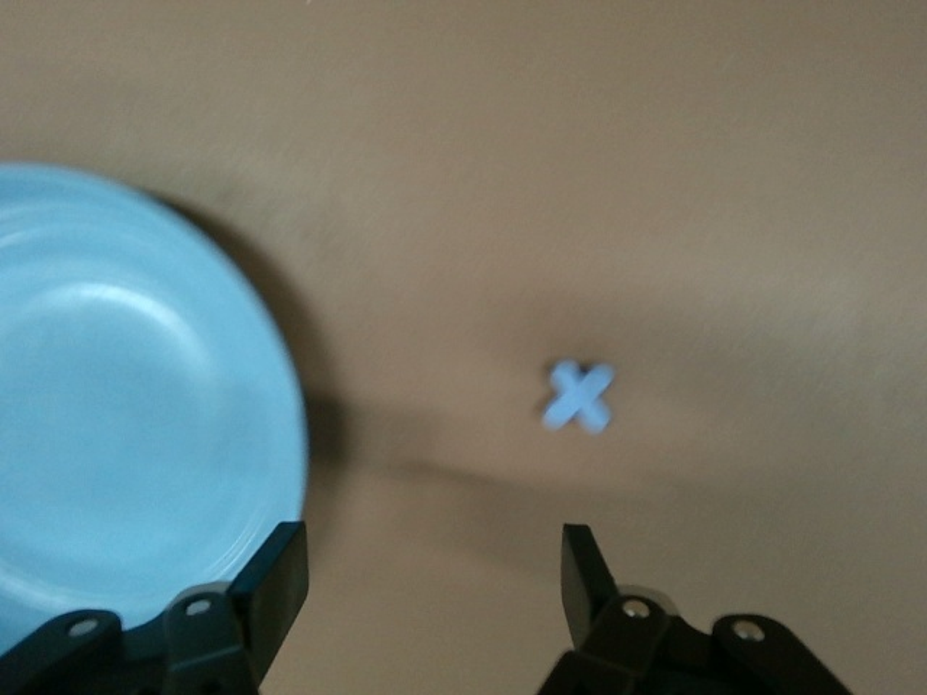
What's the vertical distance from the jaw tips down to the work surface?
Approximately 2.5 inches
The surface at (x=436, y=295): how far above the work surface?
Approximately 0.0 inches
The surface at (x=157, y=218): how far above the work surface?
Approximately 1.0 inches
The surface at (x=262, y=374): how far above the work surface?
Approximately 0.7 inches
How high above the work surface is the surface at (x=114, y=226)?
Approximately 0.7 inches
